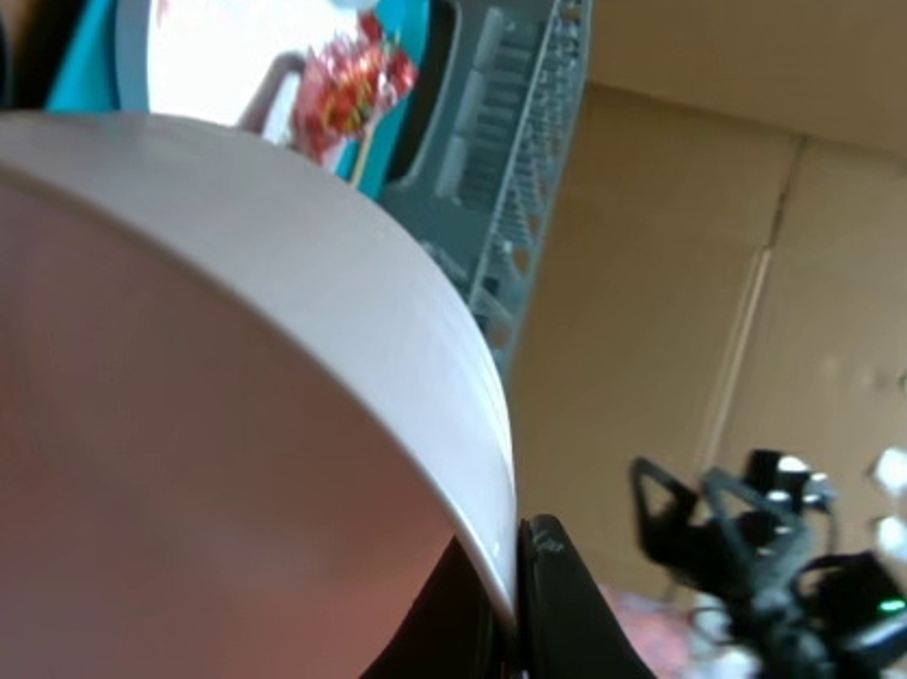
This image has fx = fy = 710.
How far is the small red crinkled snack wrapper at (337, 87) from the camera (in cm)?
35.1
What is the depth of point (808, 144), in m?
1.17
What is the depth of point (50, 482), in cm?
12.6
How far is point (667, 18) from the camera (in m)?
0.89
